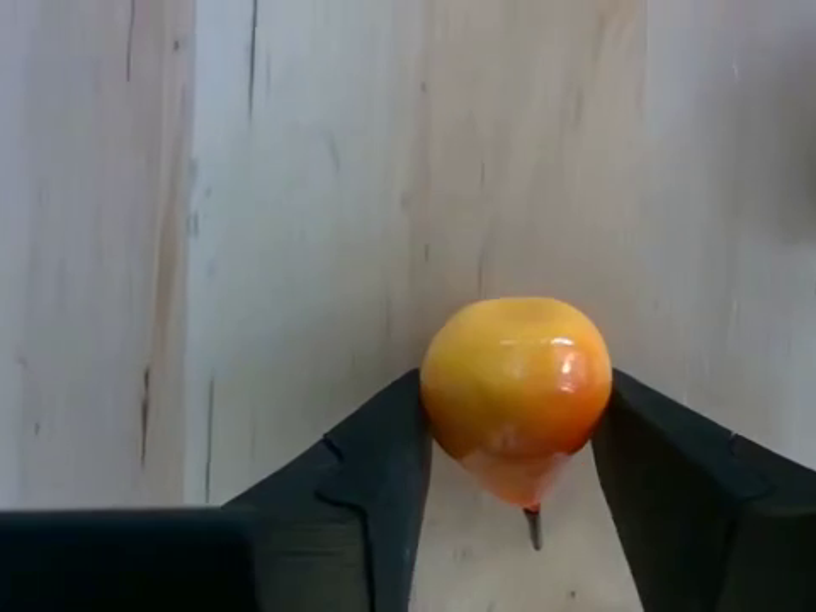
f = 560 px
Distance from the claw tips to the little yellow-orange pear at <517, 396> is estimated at 3 centimeters.
